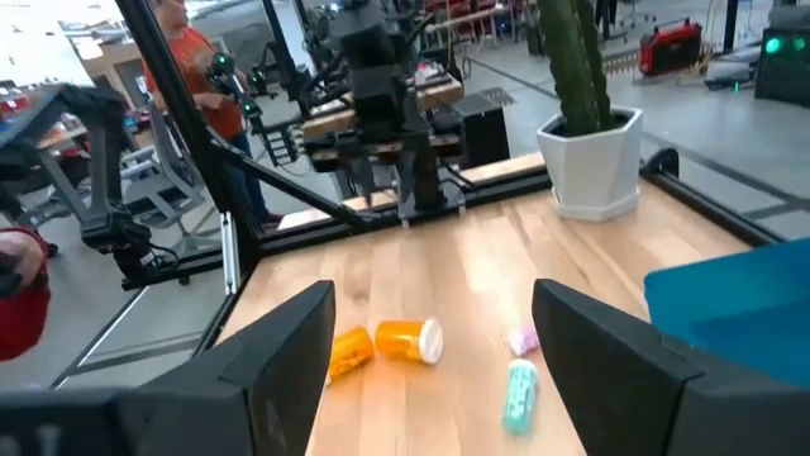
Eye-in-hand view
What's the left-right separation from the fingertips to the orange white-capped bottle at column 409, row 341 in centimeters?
left: 0.7

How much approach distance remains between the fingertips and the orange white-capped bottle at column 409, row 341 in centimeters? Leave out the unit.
28.2

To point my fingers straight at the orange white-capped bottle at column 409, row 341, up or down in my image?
down

